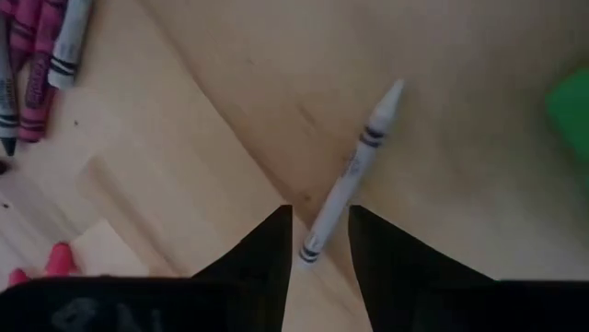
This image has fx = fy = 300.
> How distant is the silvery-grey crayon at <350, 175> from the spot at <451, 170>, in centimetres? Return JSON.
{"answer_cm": 4.0}
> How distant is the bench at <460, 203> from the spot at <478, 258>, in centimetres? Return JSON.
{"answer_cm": 2.7}
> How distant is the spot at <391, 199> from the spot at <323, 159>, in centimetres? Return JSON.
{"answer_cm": 3.4}
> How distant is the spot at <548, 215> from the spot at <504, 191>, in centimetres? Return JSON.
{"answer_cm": 1.9}
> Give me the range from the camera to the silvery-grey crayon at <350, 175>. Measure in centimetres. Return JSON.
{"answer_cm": 12.4}
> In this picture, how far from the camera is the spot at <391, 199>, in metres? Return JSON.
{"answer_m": 0.126}
